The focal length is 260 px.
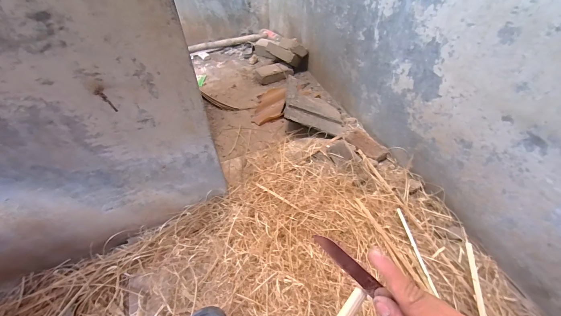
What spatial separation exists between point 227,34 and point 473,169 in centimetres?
179.3

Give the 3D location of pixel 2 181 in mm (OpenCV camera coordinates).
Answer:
(-613, 52, 577)

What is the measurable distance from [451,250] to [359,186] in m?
0.340

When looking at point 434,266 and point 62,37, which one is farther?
point 434,266

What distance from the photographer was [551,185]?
62.2 centimetres

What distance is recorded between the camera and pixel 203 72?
1.597 m

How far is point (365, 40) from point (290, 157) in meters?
0.565

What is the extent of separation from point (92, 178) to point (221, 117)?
2.362ft

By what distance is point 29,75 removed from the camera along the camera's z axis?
47.2 centimetres

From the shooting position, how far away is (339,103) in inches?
53.30

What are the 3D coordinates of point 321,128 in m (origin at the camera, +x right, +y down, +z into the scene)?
(0.182, -0.130, 1.167)

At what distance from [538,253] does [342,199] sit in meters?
0.522

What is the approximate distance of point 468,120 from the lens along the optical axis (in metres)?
0.765

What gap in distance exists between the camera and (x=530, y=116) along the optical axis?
62.3 cm

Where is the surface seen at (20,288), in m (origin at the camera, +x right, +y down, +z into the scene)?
(-0.782, 0.394, 0.788)

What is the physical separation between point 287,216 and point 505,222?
0.621 m

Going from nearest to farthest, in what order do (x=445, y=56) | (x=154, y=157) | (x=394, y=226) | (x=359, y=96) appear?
(x=154, y=157) → (x=445, y=56) → (x=394, y=226) → (x=359, y=96)

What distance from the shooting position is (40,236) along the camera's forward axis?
0.737 meters

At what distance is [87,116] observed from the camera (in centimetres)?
55.5

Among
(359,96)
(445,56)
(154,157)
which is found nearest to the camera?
(154,157)

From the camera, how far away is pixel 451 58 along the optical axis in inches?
29.85

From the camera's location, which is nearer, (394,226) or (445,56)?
(445,56)

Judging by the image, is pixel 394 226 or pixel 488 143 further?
pixel 394 226
